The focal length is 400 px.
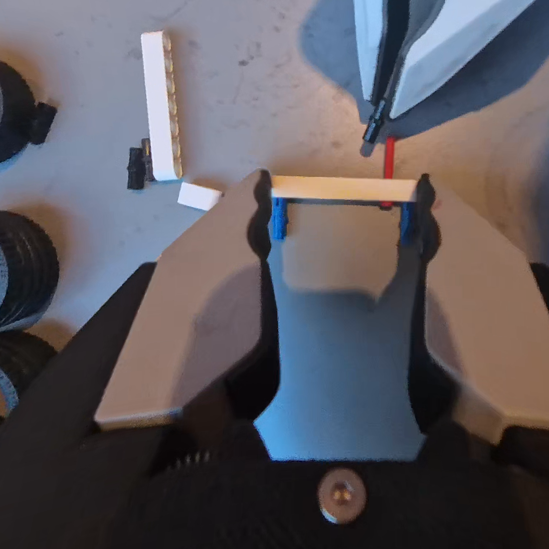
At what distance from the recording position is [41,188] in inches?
6.83

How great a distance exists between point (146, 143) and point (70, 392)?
0.107m

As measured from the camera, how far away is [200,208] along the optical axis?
0.155 m

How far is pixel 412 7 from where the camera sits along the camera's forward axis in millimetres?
129

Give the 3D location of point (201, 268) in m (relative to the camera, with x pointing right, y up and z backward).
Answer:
(-0.015, 0.002, -0.095)

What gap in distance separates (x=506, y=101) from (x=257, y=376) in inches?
5.22

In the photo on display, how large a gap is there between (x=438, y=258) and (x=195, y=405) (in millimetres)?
57

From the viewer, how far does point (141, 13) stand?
154mm

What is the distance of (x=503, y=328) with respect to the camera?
0.237ft

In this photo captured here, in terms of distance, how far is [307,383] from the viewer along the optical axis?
16.5 centimetres

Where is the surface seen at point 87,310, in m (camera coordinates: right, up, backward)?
(-0.070, -0.011, -0.178)

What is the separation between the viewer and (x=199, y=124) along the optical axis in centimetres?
15.7

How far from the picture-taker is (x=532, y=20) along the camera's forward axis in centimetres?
12.3

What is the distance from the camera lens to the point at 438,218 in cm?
9.8

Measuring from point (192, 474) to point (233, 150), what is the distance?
4.79 inches

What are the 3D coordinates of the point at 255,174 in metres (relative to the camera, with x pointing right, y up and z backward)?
(-0.005, 0.032, -0.127)
